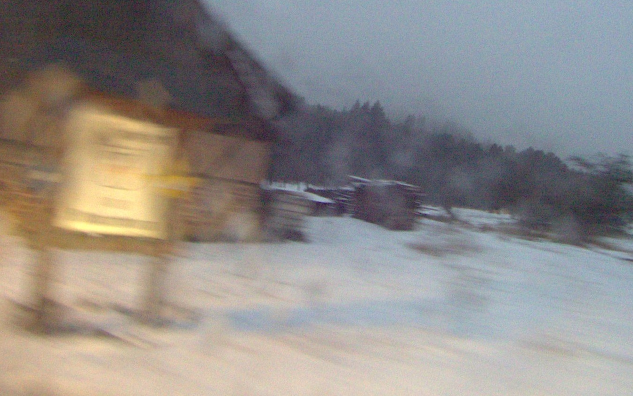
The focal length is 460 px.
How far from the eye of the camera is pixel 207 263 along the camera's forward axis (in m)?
8.79

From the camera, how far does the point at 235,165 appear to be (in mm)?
12516

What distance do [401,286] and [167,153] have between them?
3715mm

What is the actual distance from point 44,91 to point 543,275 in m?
7.56

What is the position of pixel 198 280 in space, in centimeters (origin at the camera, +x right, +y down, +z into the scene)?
(-183, 125, 734)

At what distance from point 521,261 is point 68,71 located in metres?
8.63

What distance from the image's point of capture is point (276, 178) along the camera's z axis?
12864 millimetres

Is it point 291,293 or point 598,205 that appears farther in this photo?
point 598,205

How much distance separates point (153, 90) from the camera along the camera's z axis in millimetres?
5027

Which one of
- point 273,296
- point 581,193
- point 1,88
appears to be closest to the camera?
point 273,296

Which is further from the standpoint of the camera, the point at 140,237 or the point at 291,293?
the point at 291,293

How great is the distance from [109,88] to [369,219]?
18.6 meters

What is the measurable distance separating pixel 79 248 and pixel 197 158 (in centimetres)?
747

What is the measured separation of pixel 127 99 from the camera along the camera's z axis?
505 centimetres

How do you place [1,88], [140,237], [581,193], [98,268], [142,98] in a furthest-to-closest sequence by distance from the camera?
[581,193] → [1,88] → [98,268] → [140,237] → [142,98]

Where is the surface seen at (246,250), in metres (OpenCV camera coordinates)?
(-1.61, 1.19, 10.86)

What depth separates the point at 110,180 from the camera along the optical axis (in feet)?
16.9

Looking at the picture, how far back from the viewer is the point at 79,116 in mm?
4913

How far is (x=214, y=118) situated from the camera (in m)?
5.34

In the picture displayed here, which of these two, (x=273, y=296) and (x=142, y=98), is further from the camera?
(x=273, y=296)

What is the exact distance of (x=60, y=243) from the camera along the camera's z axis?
15.9 feet

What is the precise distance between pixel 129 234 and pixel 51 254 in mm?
760

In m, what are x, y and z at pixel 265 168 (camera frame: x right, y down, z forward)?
(-1.36, -0.75, 12.72)
